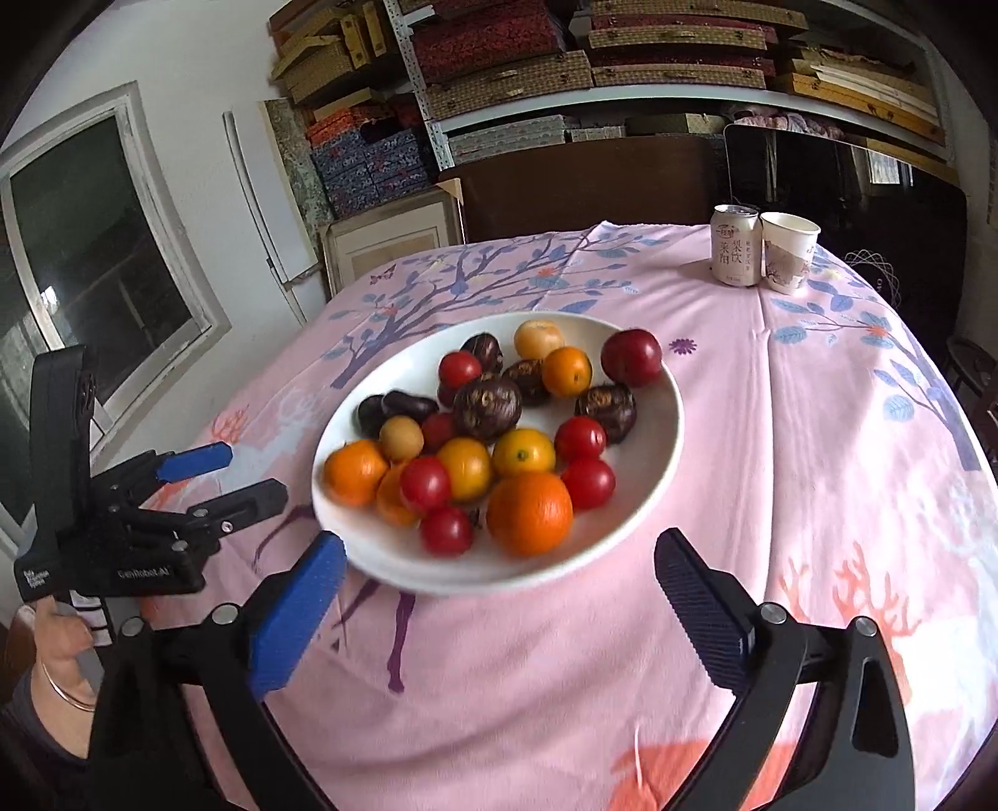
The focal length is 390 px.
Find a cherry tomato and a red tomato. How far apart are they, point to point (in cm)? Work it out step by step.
Cherry tomato: at (580, 437), depth ≈ 21.6 cm
Red tomato: at (591, 480), depth ≈ 19.9 cm
Difference across the image ≈ 2.2 cm
Depth difference = 21.6 − 19.9 = 1.7 cm
Distance = √(difference across the image² + depth difference²) = √(2.2² + 1.7²) = 2.8 cm
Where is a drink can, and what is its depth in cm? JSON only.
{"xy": [736, 229], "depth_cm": 32.3}
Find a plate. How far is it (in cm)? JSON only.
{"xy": [390, 553], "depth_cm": 21.0}
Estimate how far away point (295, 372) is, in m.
0.457
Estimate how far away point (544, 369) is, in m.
0.268
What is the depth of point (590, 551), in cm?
16.3
